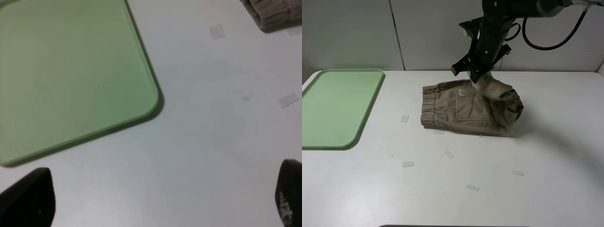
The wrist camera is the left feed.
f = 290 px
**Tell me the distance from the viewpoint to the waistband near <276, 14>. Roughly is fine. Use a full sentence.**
The waistband near <276, 14> lies at roughly 17 inches from the camera.

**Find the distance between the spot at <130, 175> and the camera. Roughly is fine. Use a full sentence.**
By my estimate, the spot at <130, 175> is 15 inches from the camera.

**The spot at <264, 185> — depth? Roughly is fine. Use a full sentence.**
The z-distance from the camera to the spot at <264, 185> is 13 inches.

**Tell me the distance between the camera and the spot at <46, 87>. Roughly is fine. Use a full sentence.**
In camera coordinates, the spot at <46, 87> has a depth of 19 inches.

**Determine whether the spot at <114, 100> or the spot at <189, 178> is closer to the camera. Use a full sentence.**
Comparing how far the spot at <114, 100> and the spot at <189, 178> are from the camera, the nearer is the spot at <189, 178>.

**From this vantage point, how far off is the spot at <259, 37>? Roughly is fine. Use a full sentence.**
The depth of the spot at <259, 37> is 18 inches.

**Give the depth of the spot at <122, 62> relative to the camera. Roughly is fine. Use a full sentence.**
The camera sees the spot at <122, 62> at a depth of 19 inches.

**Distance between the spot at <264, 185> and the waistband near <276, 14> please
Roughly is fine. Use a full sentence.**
The distance of the spot at <264, 185> from the waistband near <276, 14> is about 10 inches.

